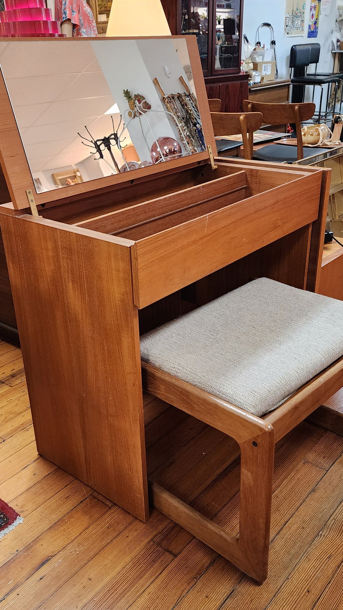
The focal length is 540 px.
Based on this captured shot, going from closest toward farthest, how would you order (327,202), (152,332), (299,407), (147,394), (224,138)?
1. (299,407)
2. (152,332)
3. (327,202)
4. (147,394)
5. (224,138)

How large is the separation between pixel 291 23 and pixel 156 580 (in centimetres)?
655

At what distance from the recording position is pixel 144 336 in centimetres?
136

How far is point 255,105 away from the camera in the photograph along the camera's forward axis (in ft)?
9.51

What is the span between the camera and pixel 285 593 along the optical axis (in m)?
1.21

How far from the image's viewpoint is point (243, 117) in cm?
255

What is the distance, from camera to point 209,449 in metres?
1.70

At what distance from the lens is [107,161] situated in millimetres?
1448

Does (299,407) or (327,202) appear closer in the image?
(299,407)

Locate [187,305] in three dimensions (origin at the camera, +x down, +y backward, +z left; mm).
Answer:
(3, -2205, -63)

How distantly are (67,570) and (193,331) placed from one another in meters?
0.65

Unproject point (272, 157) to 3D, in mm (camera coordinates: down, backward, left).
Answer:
(-846, -3137, -583)

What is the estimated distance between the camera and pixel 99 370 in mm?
1287

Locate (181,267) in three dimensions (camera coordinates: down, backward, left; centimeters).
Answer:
(-8, -121, -2)

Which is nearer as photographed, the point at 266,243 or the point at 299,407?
the point at 299,407

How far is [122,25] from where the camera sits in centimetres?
259

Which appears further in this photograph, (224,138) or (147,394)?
(224,138)

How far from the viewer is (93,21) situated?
349 centimetres

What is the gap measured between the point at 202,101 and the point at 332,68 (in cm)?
685

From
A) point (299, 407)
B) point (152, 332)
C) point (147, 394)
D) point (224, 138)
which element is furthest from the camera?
point (224, 138)

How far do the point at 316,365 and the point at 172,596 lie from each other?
0.62 meters

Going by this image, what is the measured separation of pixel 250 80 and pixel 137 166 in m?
4.43

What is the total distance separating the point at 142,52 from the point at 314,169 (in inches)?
23.9
